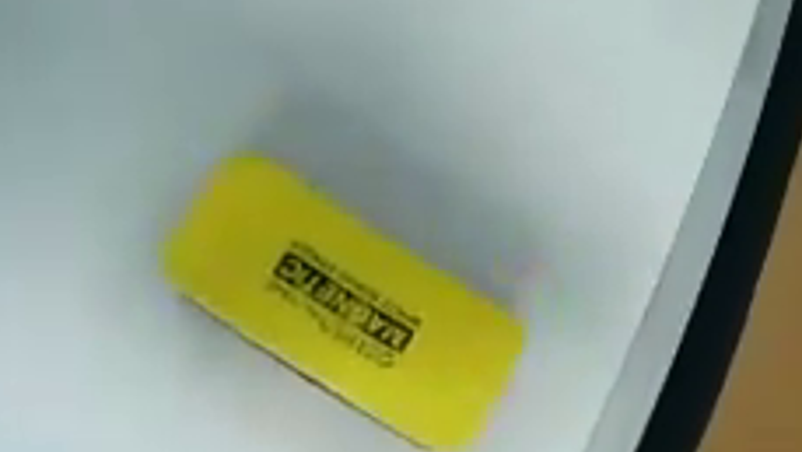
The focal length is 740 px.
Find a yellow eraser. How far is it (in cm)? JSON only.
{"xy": [383, 331], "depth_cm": 21.5}
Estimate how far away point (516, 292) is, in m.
0.26
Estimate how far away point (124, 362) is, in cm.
21.2
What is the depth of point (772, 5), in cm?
34.4
